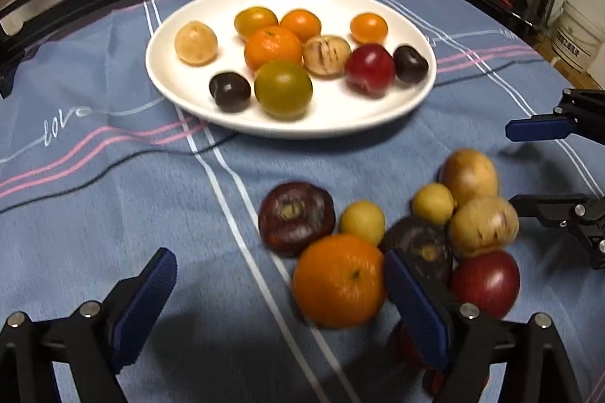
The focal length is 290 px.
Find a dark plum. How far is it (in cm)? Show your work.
Position in the image: (230, 89)
Opposite edges: (210, 91), (251, 91)
Size in the image = 251 - 210 = 41 px
Physical size: about 2.8 cm
Depth = focal length * physical size / size in the image = 290 * 2.8 / 41 = 19.8 cm
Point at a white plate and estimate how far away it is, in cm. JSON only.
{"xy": [337, 110], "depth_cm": 20.7}
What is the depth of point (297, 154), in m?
0.187
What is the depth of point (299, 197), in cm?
15.1
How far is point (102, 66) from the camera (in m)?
0.254
